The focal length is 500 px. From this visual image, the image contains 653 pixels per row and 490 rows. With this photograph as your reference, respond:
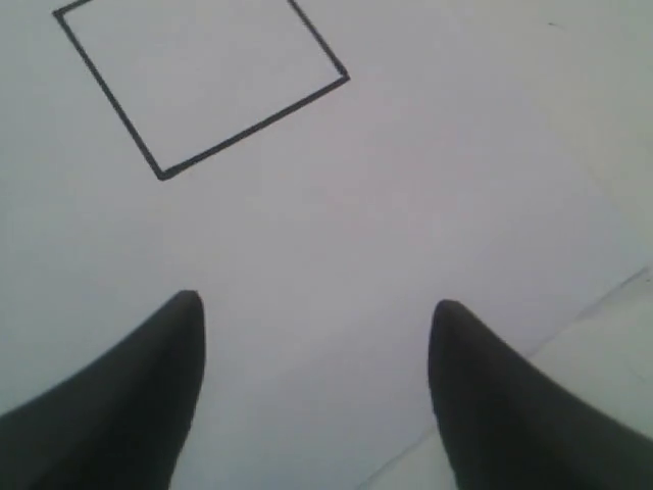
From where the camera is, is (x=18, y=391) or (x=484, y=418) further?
(x=18, y=391)

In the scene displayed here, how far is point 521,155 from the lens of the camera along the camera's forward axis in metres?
0.212

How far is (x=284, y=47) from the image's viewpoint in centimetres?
22.1

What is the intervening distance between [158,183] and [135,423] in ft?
0.435

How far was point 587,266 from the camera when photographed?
198 millimetres

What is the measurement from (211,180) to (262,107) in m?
0.038

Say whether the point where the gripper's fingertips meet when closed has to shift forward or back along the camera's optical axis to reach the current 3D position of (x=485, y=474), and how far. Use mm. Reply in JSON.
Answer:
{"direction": "back", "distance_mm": 32}

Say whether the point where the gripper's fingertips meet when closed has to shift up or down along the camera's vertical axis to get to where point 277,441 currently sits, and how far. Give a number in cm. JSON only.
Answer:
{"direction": "down", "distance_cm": 4.1}

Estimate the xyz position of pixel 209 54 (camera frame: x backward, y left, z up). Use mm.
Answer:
(-217, 50, 72)

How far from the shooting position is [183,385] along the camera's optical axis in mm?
104

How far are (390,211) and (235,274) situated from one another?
0.214 ft

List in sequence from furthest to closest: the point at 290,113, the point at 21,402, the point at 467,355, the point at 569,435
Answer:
the point at 290,113, the point at 21,402, the point at 467,355, the point at 569,435

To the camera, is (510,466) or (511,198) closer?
(510,466)

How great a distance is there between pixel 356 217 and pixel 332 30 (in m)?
0.089

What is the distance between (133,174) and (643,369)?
20.6cm

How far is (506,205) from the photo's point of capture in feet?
0.670

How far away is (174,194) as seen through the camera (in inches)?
7.71

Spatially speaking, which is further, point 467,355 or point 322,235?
point 322,235

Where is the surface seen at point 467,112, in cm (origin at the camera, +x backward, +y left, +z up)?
(-21.7, -6.1, 4.8)

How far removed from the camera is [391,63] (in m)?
0.222

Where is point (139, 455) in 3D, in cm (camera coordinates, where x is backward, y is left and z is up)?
(-8.0, 2.9, -3.7)

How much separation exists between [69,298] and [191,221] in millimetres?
50

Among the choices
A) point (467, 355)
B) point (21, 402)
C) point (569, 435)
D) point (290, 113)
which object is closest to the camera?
point (569, 435)

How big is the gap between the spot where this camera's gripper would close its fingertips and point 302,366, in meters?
0.062

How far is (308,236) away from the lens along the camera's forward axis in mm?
194

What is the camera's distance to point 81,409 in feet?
0.231

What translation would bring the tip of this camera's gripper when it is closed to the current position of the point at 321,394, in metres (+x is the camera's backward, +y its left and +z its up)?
(-0.056, 0.001, -0.028)
